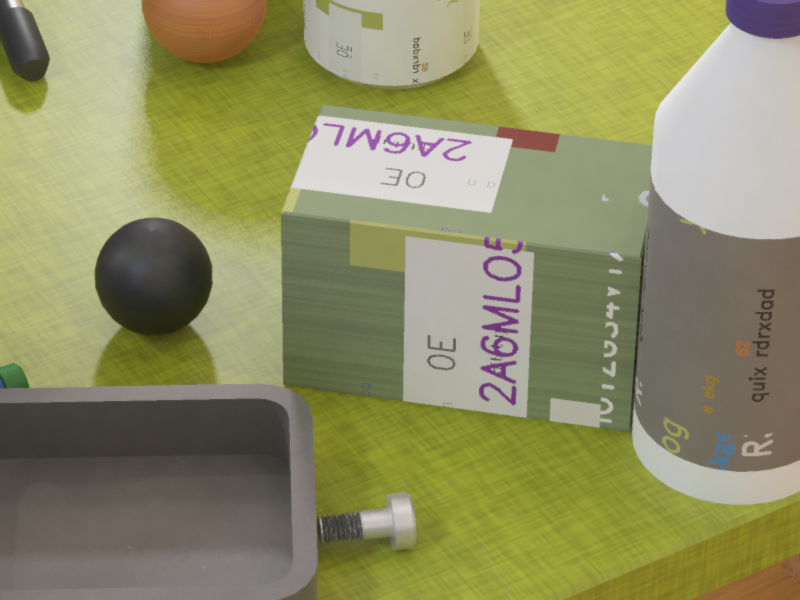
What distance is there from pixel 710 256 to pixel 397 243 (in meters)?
0.117

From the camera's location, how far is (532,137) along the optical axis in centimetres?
117.3

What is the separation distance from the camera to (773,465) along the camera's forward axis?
1.128m

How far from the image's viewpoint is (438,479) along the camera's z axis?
114.5cm

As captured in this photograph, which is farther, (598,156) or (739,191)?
(598,156)

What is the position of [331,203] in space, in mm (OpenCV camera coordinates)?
(-24, -33, 1140)

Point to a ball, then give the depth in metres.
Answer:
(153, 276), 1.177 metres

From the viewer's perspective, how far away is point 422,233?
3.707 ft

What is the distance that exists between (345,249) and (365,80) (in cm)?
19.6

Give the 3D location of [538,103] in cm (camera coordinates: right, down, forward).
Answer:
(5.5, -7.9, 132.5)

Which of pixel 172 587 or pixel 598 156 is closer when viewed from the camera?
pixel 172 587

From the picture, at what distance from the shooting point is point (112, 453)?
1.147 m

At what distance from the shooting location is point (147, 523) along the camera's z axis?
1121mm

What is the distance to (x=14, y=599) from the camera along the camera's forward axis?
3.460ft

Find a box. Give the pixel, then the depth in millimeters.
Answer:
(466, 266), 1135 millimeters

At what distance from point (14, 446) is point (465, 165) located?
0.185 meters

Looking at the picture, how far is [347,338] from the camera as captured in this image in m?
1.165

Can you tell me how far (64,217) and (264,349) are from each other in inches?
4.38

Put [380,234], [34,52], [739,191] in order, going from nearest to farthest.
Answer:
[739,191] → [380,234] → [34,52]
